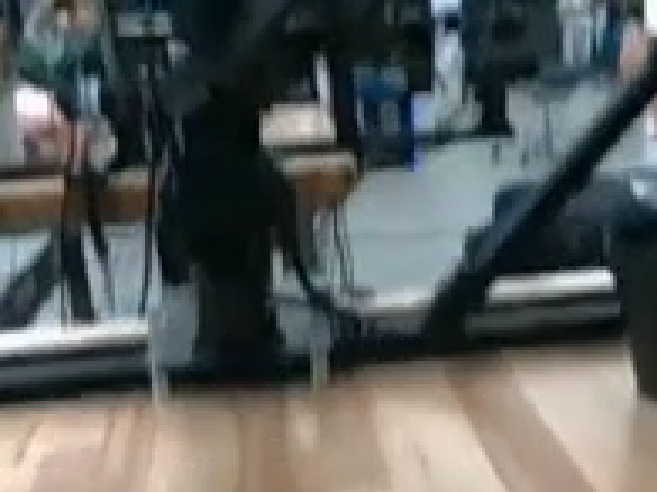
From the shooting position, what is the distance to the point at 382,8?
1.906ft

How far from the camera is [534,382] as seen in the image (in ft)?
2.39

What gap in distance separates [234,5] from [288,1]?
102mm

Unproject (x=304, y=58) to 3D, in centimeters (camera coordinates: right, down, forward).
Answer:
(-1.1, -9.6, 59.0)

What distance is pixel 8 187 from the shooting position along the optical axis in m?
1.89

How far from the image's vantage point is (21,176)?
1937 mm

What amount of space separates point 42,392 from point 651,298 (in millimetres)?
425

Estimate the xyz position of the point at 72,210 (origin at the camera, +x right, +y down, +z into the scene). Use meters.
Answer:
(-0.410, -0.052, 1.838)

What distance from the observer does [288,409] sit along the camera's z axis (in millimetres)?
722

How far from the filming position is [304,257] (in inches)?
31.80

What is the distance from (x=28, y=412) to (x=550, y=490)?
380 millimetres

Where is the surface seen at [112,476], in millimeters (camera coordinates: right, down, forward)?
(-125, 136, 642)

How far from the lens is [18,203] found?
1.84 meters

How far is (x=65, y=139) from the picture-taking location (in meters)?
2.11

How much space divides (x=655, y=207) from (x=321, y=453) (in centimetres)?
28.8

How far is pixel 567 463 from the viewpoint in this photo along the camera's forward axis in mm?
592
